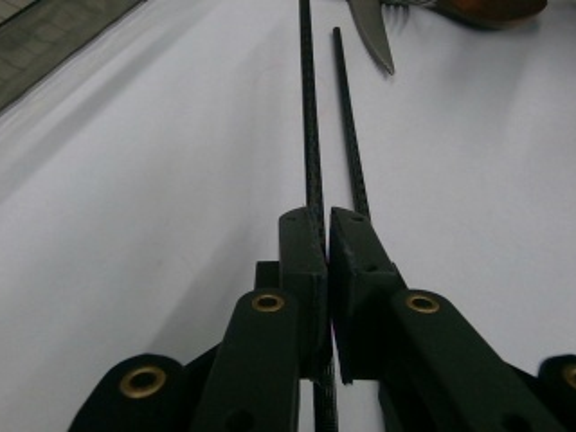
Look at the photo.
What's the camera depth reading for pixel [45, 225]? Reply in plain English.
It's about 14.6 centimeters away.

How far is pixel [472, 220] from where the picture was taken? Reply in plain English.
Pixel [472, 220] sits about 17.6 centimeters away.

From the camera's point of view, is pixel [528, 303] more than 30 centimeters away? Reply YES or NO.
NO

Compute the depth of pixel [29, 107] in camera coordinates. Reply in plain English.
It's 17.0 centimeters away.

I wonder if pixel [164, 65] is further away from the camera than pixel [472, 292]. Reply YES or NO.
YES

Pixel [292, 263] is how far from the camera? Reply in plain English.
8.0 centimeters from the camera.

